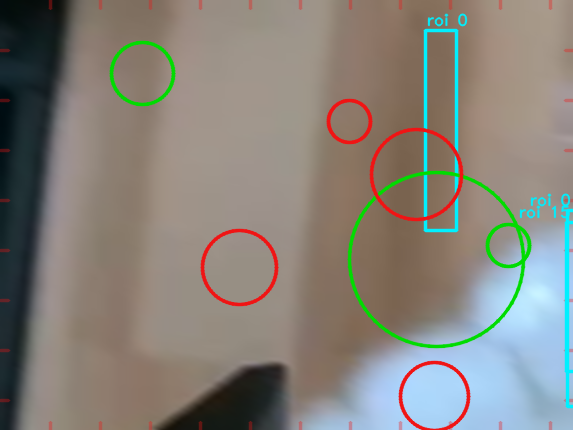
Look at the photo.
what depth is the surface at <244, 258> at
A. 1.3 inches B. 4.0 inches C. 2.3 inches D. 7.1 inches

D

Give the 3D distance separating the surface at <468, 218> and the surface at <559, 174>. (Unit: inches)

0.7 inches

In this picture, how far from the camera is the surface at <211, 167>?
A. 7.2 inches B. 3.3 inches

A

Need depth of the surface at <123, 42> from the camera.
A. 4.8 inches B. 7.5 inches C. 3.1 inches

B

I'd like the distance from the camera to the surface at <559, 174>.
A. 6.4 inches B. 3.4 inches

A

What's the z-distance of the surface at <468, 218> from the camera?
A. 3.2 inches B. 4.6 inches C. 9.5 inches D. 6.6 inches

D

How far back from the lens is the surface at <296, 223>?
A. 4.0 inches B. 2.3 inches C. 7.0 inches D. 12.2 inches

C

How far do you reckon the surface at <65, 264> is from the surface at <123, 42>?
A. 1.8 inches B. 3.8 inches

A

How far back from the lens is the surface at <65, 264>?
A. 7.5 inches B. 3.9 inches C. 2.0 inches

A

